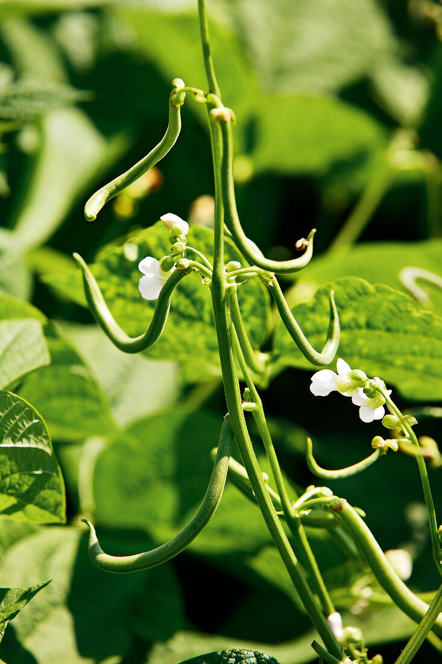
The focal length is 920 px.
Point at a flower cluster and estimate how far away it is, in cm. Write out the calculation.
Position in the image: (166, 262)
Opposite edges: (145, 299), (181, 219)
Span in pixels = √((181 - 145)² + (299 - 219)²) = 88 px
Actual span ≈ 2.8 cm
Distance = focal length × actual span / span in pixels = 920 × 2.8 / 88 = 29.3 cm
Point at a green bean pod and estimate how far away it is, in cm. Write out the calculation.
Position in the image: (184, 533)
Opposite edges: (116, 571), (232, 440)
Span in pixels = √((232 - 116)² + (571 - 440)²) = 175 px
Actual span ≈ 5.3 cm
Distance = focal length × actual span / span in pixels = 920 × 5.3 / 175 = 27.9 cm
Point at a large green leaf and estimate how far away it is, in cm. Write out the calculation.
Position in the image: (186, 299)
Opposite edges: (48, 276), (263, 331)
Span in pixels = √((263 - 48)² + (331 - 276)²) = 222 px
Actual span ≈ 8.9 cm
Distance = focal length × actual span / span in pixels = 920 × 8.9 / 222 = 36.9 cm
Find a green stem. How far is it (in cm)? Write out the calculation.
Position in the image: (281, 486)
Opposite edges: (230, 298), (325, 614)
Span in pixels = √((325 - 230)² + (614 - 298)²) = 330 px
Actual span ≈ 10.8 cm
Distance = focal length × actual span / span in pixels = 920 × 10.8 / 330 = 30.1 cm
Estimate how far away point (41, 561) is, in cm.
37.8
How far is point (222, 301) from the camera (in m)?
0.279
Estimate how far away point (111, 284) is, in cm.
37.1
